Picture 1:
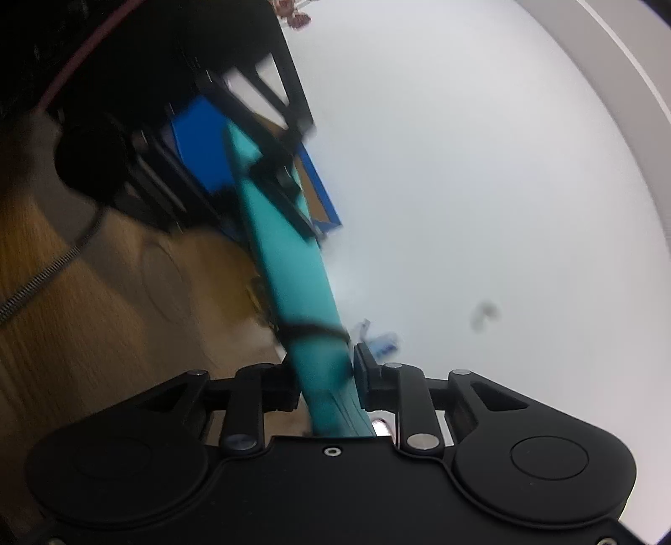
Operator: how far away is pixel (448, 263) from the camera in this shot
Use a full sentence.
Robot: Along the camera's viewing axis, pixel (448, 263) is 33.3 in out.
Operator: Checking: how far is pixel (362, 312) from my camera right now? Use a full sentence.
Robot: Along the camera's viewing axis, pixel (362, 312) is 34.5 in out.
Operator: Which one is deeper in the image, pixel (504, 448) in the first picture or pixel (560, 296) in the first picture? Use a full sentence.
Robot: Of pixel (560, 296) in the first picture and pixel (504, 448) in the first picture, the more remote from the camera is pixel (560, 296) in the first picture.
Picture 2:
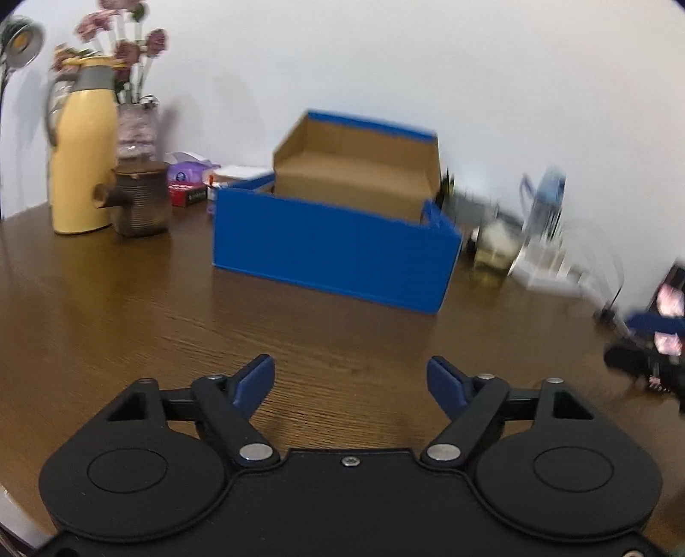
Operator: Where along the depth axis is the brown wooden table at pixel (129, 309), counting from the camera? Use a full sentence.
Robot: In camera coordinates, the brown wooden table at pixel (129, 309) has a depth of 10.4 in.
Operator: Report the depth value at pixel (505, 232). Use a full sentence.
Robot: In this image, the depth of pixel (505, 232) is roughly 18.2 in.
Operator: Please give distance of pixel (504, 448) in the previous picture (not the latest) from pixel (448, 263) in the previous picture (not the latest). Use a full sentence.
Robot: The vector from pixel (504, 448) in the previous picture (not the latest) to pixel (448, 263) in the previous picture (not the latest) has a length of 33.4 in.
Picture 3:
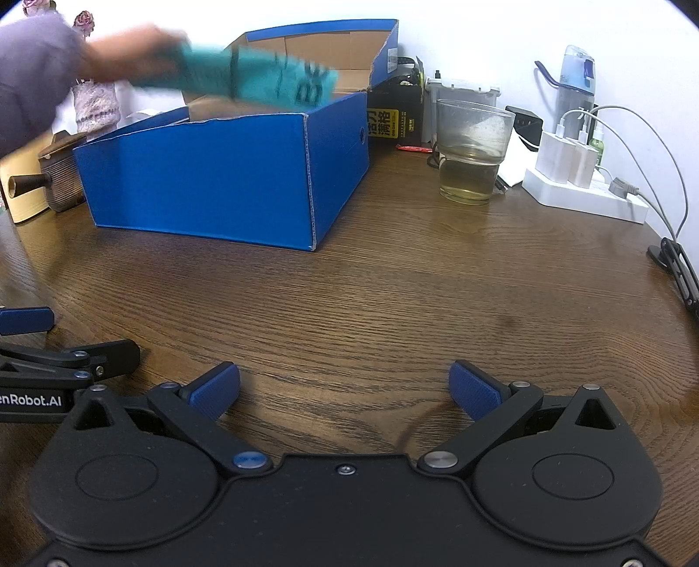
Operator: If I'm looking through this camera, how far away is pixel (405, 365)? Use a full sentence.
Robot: Measured from the camera, pixel (405, 365) is 6.3 in away.
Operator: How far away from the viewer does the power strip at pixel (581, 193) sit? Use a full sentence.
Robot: From the look of it, the power strip at pixel (581, 193) is 12.1 in from the camera.
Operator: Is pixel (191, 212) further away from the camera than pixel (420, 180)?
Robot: no
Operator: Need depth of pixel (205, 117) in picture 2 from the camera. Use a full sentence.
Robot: The range from the camera to pixel (205, 117) in picture 2 is 25.6 in.
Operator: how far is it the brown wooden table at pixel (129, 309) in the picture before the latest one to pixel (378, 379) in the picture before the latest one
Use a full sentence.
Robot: Pixel (378, 379) in the picture before the latest one lies at a distance from the brown wooden table at pixel (129, 309) in the picture before the latest one of about 10.0 in.
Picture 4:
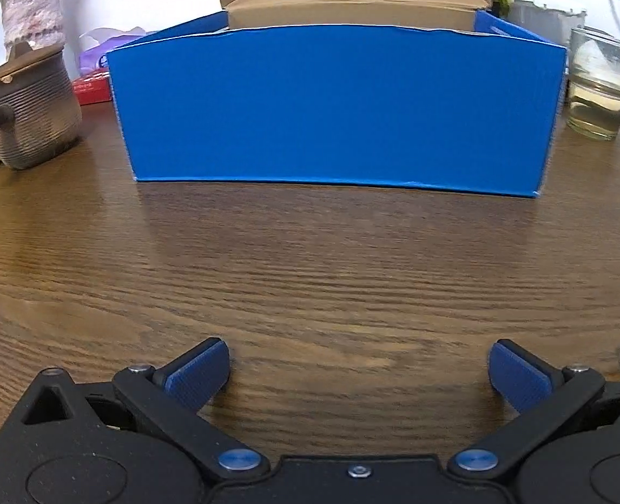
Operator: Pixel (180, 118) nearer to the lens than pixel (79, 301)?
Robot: no
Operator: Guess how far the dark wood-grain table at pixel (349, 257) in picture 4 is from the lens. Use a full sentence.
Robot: The camera is separated from the dark wood-grain table at pixel (349, 257) in picture 4 by 7.9 in.
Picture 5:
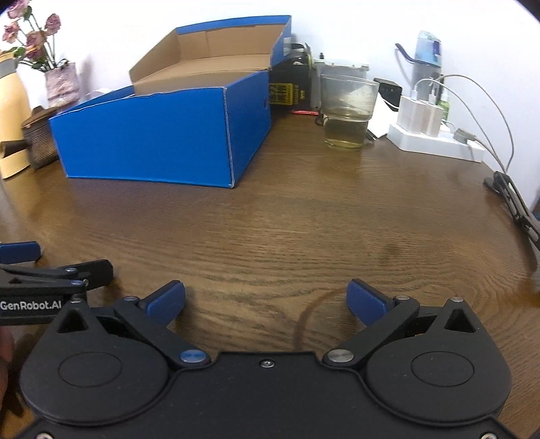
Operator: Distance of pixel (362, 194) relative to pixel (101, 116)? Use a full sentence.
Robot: Measured in 3D, the distance from pixel (101, 116) to pixel (362, 194) is 11.7 in.
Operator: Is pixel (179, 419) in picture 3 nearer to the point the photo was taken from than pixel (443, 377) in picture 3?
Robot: yes
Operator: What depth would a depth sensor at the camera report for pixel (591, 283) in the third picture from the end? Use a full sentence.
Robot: Pixel (591, 283) in the third picture from the end appears at a camera distance of 8.4 in.
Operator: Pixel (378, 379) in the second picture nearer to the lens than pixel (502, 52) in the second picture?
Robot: yes
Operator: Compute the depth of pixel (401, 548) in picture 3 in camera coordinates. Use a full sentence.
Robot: Along the camera's viewing axis, pixel (401, 548) in picture 3 is 1.4 in out.
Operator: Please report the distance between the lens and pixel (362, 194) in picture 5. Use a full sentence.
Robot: The estimated depth of pixel (362, 194) in picture 5 from the camera is 9.5 in.
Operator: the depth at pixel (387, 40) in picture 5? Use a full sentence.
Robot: Relative to the camera, pixel (387, 40) in picture 5 sits at a depth of 15.9 in.
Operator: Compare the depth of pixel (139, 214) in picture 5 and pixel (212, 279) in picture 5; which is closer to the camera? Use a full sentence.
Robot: Looking at pixel (139, 214) in picture 5 and pixel (212, 279) in picture 5, what sits nearer the lens is pixel (212, 279) in picture 5.
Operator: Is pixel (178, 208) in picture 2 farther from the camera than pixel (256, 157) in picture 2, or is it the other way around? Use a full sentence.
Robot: Out of pixel (178, 208) in picture 2 and pixel (256, 157) in picture 2, the one further from the camera is pixel (256, 157) in picture 2.
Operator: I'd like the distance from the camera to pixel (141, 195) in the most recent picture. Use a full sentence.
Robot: The z-distance from the camera to pixel (141, 195) in the most recent picture is 9.5 in.
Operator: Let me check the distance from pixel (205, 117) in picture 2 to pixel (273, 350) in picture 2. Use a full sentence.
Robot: Measured in 3D, the distance from pixel (205, 117) in picture 2 to pixel (273, 350) in picture 2 is 26.5 in.
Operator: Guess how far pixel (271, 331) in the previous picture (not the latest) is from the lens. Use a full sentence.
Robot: Seen from the camera, pixel (271, 331) in the previous picture (not the latest) lies at a depth of 6.6 in.
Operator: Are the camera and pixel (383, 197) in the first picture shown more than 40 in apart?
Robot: no
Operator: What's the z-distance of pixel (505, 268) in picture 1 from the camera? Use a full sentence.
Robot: Pixel (505, 268) in picture 1 appears at a camera distance of 32.3 in.
